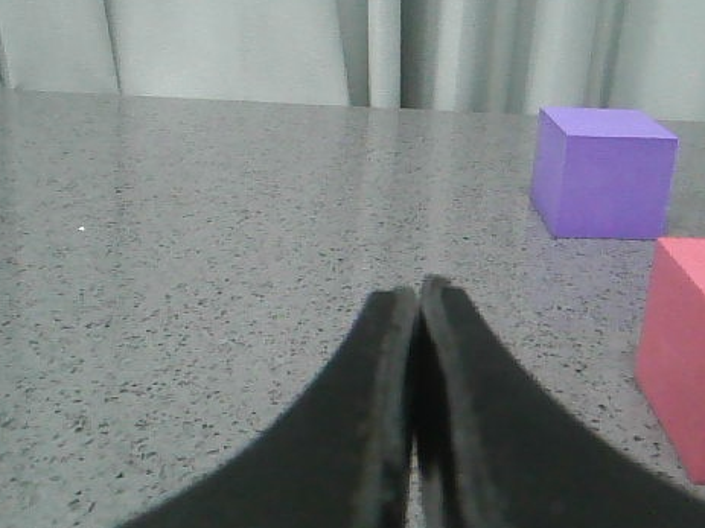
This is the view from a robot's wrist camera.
[request] The purple cube at (x=605, y=160) narrower than 2 in? Format: JSON
[reply] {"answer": false}
[request] Horizontally speaking, does the purple cube at (x=605, y=160) need to move left or right to be in the middle of the image? Format: JSON
[reply] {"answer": "left"}
